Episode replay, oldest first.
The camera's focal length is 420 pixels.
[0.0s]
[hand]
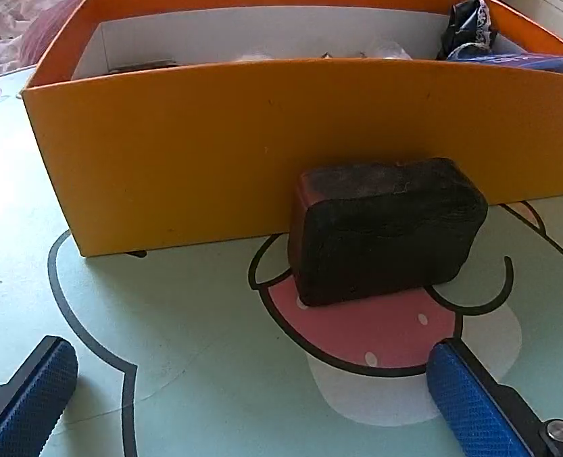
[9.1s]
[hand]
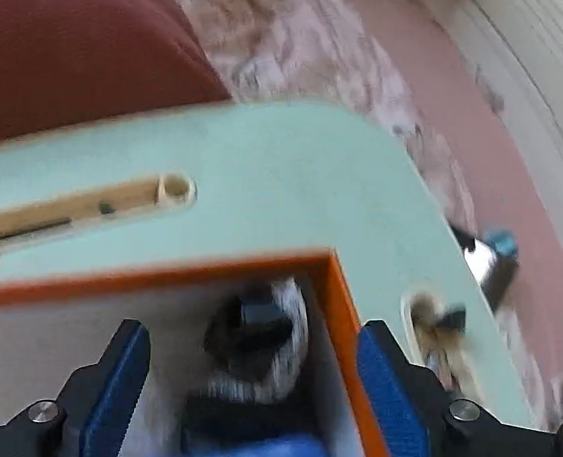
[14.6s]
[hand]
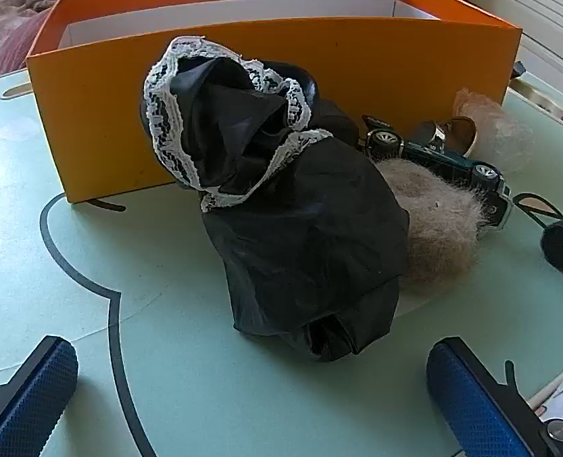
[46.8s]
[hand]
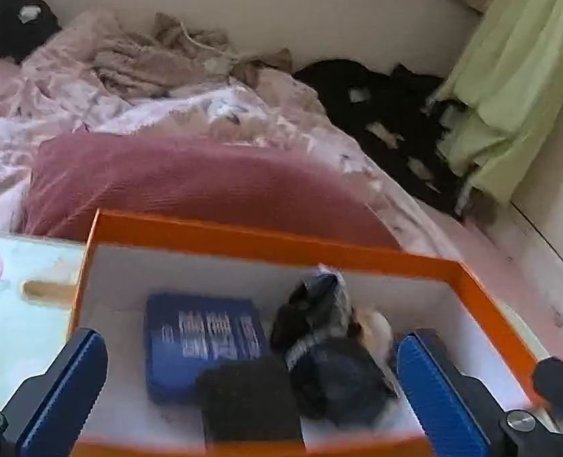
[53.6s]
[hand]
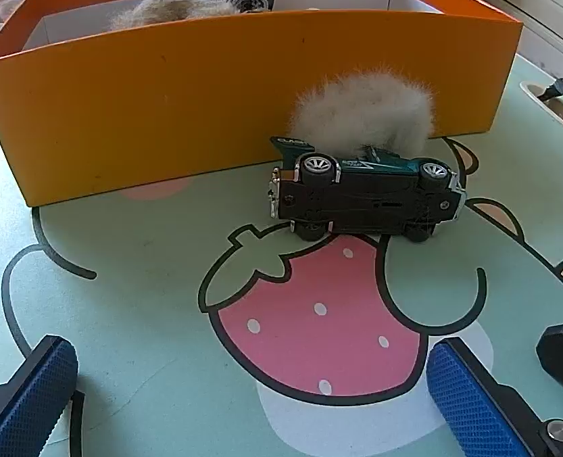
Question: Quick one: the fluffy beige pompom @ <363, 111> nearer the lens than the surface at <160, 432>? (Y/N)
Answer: N

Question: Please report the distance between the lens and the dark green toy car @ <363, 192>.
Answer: 5.6 inches

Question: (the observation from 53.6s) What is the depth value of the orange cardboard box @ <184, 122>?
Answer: 5.9 inches

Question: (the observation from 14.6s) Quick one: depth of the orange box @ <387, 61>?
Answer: 6.3 inches

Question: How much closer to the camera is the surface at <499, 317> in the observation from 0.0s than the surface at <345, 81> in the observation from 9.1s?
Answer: 14.8 inches

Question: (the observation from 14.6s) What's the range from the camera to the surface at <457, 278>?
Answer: 5.9 inches

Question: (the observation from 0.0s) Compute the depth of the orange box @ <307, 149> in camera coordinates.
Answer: 4.9 inches

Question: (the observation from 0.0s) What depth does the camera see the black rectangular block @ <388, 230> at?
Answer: 4.5 inches

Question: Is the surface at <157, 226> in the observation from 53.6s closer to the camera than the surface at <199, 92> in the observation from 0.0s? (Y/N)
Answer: N

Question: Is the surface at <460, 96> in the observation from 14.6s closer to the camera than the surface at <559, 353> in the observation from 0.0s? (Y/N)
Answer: N

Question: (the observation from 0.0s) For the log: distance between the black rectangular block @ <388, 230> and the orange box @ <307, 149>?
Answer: 1.4 inches

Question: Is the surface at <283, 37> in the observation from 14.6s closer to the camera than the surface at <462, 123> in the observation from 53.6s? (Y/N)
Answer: Y

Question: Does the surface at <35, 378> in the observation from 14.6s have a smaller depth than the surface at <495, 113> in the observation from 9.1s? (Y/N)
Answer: Y

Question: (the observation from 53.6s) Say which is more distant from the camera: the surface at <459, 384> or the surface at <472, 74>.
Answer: the surface at <472, 74>

